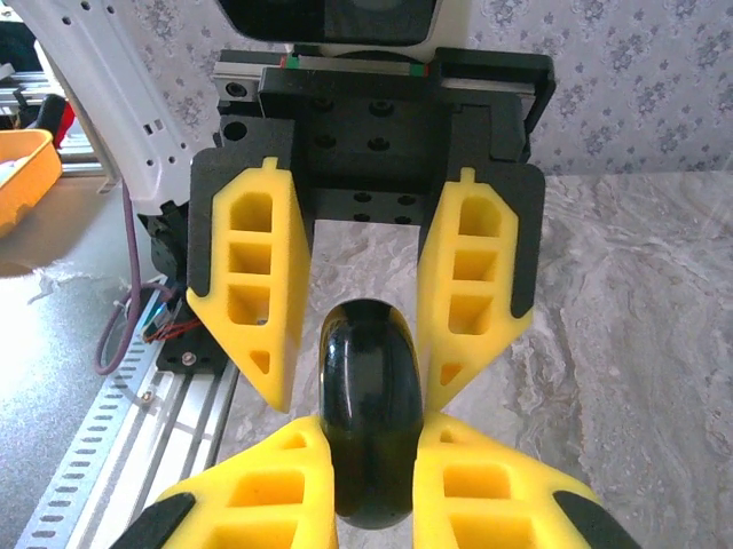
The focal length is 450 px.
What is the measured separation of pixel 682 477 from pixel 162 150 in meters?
0.502

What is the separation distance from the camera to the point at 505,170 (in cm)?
11.5

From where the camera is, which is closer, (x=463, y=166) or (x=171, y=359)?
(x=463, y=166)

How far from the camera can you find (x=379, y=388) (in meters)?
0.081

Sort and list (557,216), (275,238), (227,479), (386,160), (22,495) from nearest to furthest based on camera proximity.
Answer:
(227,479)
(275,238)
(386,160)
(22,495)
(557,216)

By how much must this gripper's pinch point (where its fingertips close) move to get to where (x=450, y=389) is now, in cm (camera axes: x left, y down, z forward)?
(-2.0, -0.6, 2.0)

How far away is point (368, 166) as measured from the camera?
0.145 metres

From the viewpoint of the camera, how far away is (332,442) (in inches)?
3.23

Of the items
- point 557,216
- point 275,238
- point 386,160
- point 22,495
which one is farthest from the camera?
point 557,216

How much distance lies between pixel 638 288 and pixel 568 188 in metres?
0.213

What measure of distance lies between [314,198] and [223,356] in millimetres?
345

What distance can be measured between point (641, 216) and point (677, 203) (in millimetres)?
67

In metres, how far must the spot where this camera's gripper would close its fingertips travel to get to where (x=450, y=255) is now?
0.049

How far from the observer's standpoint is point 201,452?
1.268 feet

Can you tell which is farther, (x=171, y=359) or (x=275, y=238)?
(x=171, y=359)

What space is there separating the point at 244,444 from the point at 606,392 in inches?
13.00

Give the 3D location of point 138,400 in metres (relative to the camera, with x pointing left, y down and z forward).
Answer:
(0.222, 0.122, 0.428)

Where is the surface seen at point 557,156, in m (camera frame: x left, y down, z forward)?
(-0.307, -0.193, 0.722)

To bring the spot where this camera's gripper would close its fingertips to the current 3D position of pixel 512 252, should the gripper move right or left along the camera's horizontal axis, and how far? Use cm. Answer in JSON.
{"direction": "right", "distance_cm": 3.6}

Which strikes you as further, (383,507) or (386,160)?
(386,160)

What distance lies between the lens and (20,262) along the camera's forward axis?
0.591m

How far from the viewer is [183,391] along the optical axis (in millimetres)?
433

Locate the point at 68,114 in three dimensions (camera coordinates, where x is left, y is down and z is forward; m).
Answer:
(0.539, -0.288, 0.795)

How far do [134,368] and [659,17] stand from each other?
0.773 metres

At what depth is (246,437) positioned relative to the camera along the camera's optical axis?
1.292ft

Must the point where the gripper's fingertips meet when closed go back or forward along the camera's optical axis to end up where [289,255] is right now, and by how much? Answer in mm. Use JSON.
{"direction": "forward", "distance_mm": 19}

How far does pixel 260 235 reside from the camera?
112 millimetres
